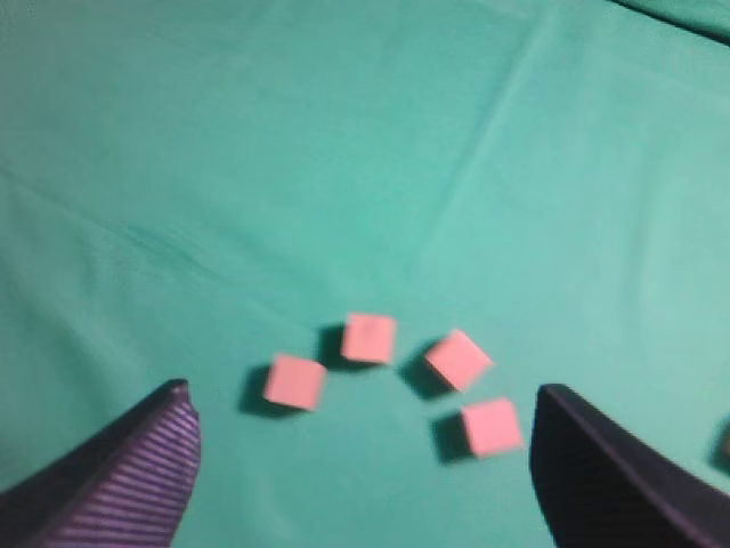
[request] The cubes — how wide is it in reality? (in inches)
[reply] 1.3 in
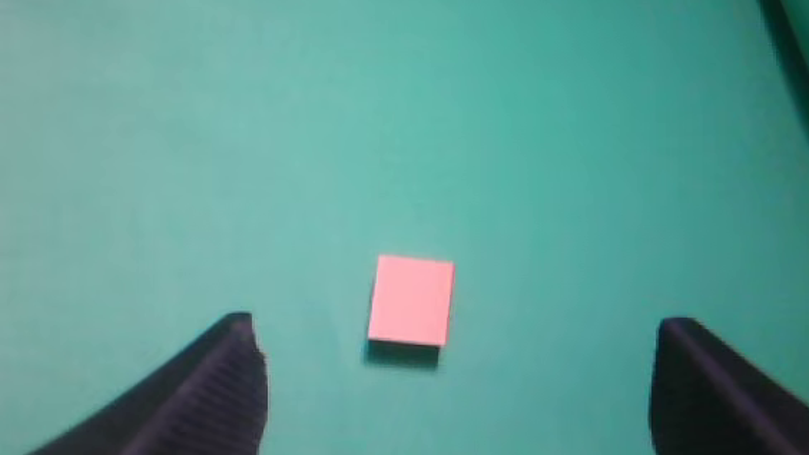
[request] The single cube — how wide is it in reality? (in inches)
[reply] 1.1 in
